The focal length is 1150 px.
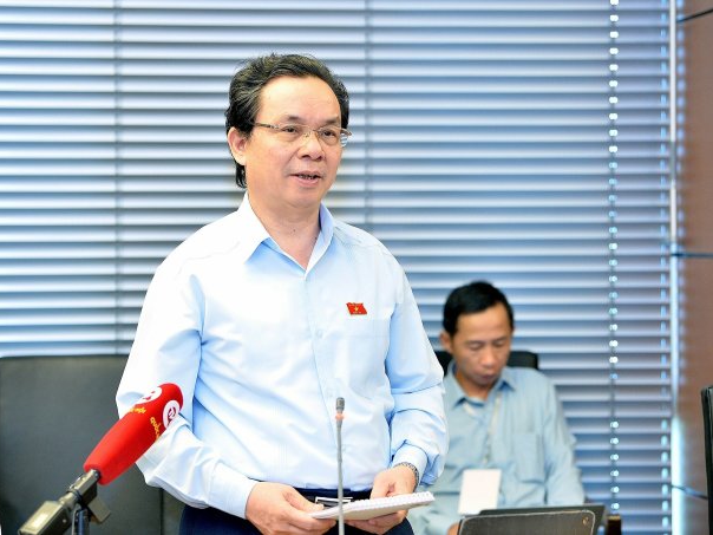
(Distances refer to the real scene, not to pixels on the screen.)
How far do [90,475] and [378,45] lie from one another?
9.02 feet

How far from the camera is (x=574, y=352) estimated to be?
169 inches

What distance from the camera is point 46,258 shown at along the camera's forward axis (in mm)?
4033

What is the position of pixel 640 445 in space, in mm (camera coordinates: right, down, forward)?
(1052, 661, 4288)

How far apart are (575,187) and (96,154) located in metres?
1.73

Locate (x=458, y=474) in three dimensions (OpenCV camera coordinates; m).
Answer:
(0.34, 0.69, 3.88)

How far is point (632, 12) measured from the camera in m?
4.24

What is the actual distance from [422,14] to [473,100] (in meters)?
0.36

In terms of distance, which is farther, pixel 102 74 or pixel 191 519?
pixel 102 74

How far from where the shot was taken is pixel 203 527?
242 centimetres

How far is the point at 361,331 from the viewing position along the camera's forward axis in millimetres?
2479

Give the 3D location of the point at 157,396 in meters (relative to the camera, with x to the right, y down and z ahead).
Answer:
(-0.33, 0.21, 1.90)

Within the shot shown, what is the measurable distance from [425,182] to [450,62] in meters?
0.45

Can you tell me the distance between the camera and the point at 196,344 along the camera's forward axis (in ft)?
7.84

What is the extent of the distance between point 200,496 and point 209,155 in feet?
6.53

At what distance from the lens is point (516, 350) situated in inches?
166

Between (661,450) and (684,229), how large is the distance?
2.70 feet

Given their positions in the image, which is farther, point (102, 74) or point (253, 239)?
point (102, 74)

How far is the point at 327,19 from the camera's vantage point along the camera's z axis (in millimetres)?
4147

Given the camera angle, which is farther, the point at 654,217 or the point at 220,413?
the point at 654,217

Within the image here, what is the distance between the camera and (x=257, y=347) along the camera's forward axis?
2374 mm
